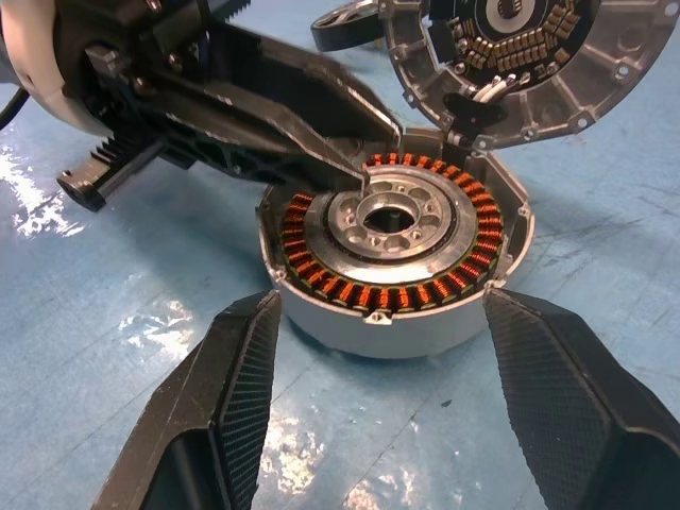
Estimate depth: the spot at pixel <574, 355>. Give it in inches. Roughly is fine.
roughly 3 in
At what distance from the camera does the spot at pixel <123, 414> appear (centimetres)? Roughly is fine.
roughly 14 cm
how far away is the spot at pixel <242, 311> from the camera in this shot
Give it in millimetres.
roughly 84 mm
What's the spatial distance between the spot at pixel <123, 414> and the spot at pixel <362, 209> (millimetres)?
roughly 110 mm
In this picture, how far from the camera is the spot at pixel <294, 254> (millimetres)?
roughly 149 mm
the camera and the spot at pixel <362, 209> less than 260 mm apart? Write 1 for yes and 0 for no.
1
